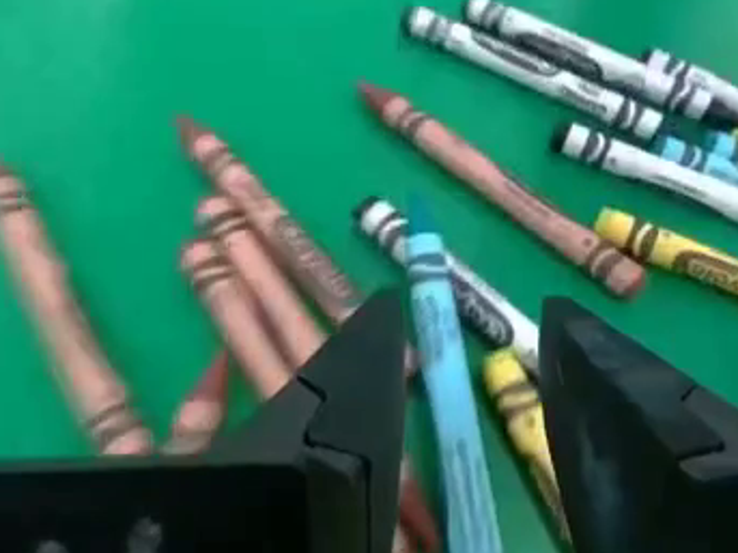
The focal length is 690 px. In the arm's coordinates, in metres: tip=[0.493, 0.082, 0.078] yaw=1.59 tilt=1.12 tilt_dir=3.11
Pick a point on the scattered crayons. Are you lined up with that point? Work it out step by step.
Scattered crayons: pixel (683, 186)
Where the gripper would land, going straight down: (442, 424)
Gap right in the picture ≈ 0.066 m
Gap up in the picture ≈ 0.068 m
Picture right, in the arm's axes = (cos(yaw), sin(yaw)) = (cos(1.59), sin(1.59)) = (-0.019, 1.000)
Picture up, in the arm's axes = (-sin(yaw), cos(yaw)) = (-1.000, -0.019)
Move = gap right × picture right + gap up × picture up = 0.066 × (-0.019, 1.000) + 0.068 × (-1.000, -0.019) = (-0.069, 0.065) m
Goal = tip + move = (0.493, 0.082) + (-0.069, 0.065) = (0.424, 0.147) m
Length of the move = √((-0.069)² + 0.065²) = 0.095 m
Lined up (within 0.02 m)? 0.095 ≥ 0.02, so no
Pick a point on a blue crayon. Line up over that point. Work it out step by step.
Blue crayon: pixel (444, 396)
Where the gripper would land, going straight down: (442, 424)
Gap right in the picture ≈ 0.001 m
Gap up in the picture ≈ 0.006 m
Picture right, in the arm's axes = (cos(yaw), sin(yaw)) = (cos(1.59), sin(1.59)) = (-0.019, 1.000)
Picture up, in the arm's axes = (-sin(yaw), cos(yaw)) = (-1.000, -0.019)
Move = gap right × picture right + gap up × picture up = 0.001 × (-0.019, 1.000) + 0.006 × (-1.000, -0.019) = (-0.006, 0.001) m
Goal = tip + move = (0.493, 0.082) + (-0.006, 0.001) = (0.487, 0.083) m
Length of the move = √((-0.006)² + 0.001²) = 0.006 m
Lined up before the move (within 0.02 m)? 0.006 < 0.02, so yes
